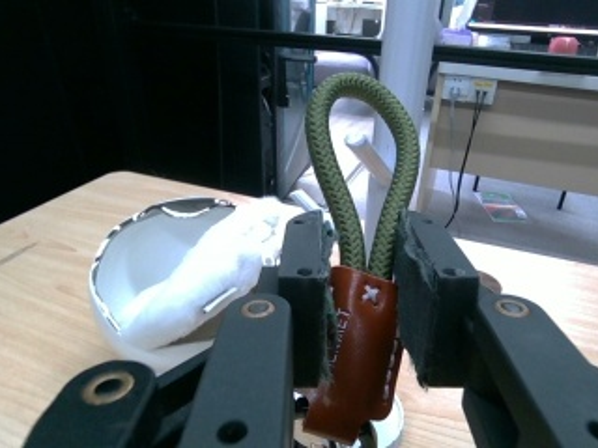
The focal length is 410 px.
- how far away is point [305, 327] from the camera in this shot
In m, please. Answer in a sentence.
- Point [305, 327] is at a depth of 0.080 m.
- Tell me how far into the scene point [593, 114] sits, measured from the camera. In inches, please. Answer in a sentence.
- Seen from the camera, point [593, 114] lies at a depth of 48.2 in.
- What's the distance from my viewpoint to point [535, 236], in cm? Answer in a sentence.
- From the lens, point [535, 236] is about 169.4 cm away.
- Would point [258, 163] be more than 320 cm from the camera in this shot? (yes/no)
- no
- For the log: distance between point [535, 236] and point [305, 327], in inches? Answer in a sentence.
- Between point [535, 236] and point [305, 327], the distance is 75.4 in.
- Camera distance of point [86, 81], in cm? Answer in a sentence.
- Measured from the camera, point [86, 81] is 125.0 cm away.
